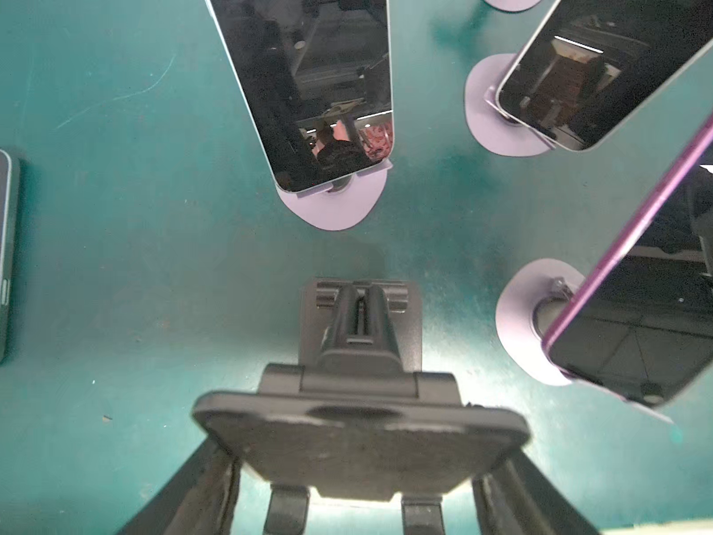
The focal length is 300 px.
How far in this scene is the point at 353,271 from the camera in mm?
226

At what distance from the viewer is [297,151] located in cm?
15.2

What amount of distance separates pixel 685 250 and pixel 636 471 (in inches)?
7.18

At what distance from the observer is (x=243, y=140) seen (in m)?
0.228

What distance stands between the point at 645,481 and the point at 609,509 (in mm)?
33

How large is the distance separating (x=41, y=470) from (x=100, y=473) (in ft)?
0.127

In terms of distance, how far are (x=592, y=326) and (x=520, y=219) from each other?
0.105 metres

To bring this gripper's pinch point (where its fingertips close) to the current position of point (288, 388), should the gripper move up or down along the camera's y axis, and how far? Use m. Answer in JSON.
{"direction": "up", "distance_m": 0.022}

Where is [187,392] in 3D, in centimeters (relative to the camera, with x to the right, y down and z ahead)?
(-12.0, 8.2, 21.2)

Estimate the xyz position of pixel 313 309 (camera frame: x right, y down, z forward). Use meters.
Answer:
(-0.025, 0.022, 0.171)

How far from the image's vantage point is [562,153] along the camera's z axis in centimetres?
24.4

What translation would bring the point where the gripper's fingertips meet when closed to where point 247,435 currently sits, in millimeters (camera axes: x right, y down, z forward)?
(-21, -13, -30)

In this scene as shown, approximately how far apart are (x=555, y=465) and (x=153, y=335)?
304mm

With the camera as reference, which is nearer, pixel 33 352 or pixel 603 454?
pixel 33 352

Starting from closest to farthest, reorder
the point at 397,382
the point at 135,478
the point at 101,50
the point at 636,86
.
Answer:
the point at 397,382, the point at 636,86, the point at 135,478, the point at 101,50

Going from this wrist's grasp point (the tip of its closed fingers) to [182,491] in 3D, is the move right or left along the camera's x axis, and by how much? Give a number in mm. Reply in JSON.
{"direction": "left", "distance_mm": 34}

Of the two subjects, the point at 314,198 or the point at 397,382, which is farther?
the point at 314,198

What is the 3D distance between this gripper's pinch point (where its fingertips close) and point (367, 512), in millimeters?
162

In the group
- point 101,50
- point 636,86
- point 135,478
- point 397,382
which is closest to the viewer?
point 397,382

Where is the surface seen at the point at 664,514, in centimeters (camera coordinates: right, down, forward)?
(22.1, 16.6, 22.6)

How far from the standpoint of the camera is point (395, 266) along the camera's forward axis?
22.8 centimetres

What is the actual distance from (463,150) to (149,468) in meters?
0.316

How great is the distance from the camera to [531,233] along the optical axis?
0.777 feet

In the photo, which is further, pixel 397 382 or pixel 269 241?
pixel 269 241

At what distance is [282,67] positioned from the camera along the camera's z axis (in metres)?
0.125

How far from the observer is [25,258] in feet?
0.693

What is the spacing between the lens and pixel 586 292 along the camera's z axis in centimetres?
14.9
